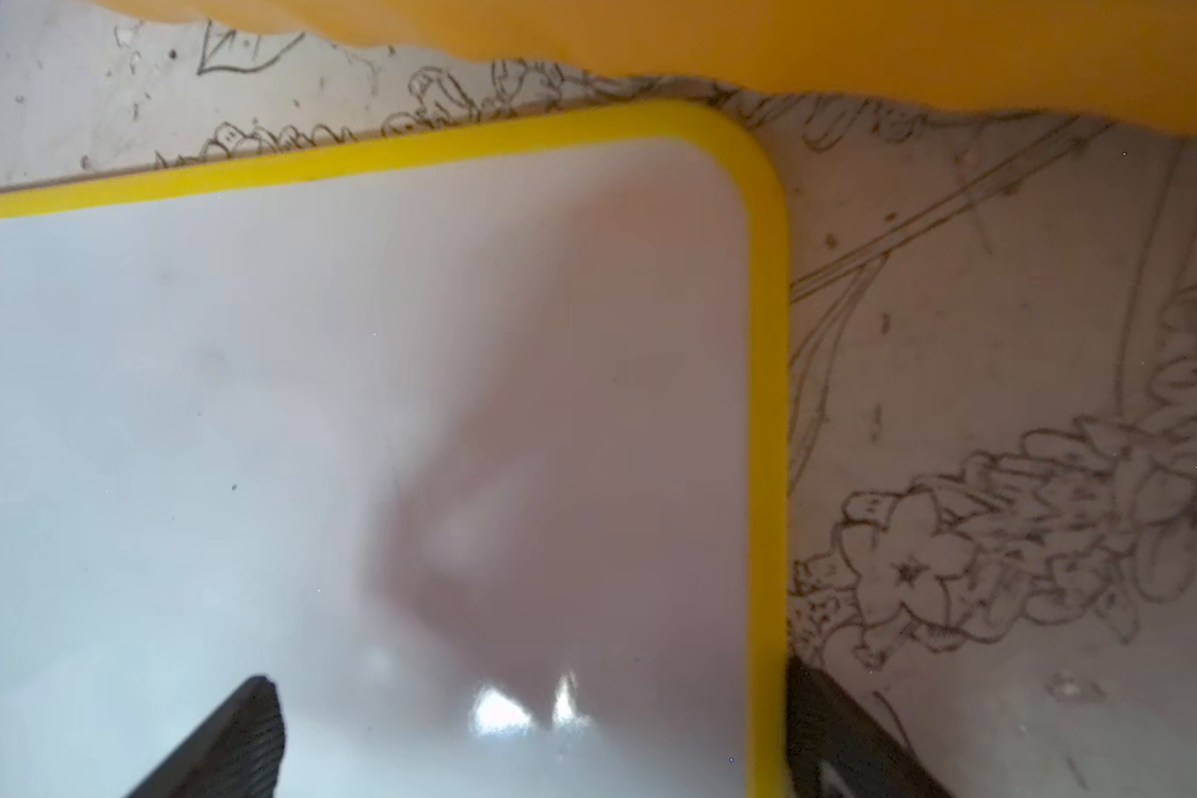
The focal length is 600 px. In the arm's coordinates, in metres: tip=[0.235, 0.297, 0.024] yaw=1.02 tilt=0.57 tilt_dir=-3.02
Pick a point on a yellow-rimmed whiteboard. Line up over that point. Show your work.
Yellow-rimmed whiteboard: pixel (345, 420)
Going straight down, the gripper lands at: (567, 662)
Error right in the picture ≈ -0.047 m
Error up in the picture ≈ 0.040 m
Picture right, in the arm's axes = (cos(yaw), sin(yaw)) = (cos(1.02), sin(1.02)) = (0.523, 0.852)
Picture up, in the arm's axes = (-sin(yaw), cos(yaw)) = (-0.852, 0.523)
Move = error right × picture right + error up × picture up = -0.047 × (0.523, 0.852) + 0.040 × (-0.852, 0.523) = (-0.059, -0.019) m
New position = tip + move = (0.235, 0.297) + (-0.059, -0.019) = (0.176, 0.278) m
Length of the move = √((-0.059)² + (-0.019)²) = 0.062 m
Already lined up (within 0.02 m)? 0.062 ≥ 0.02, so no
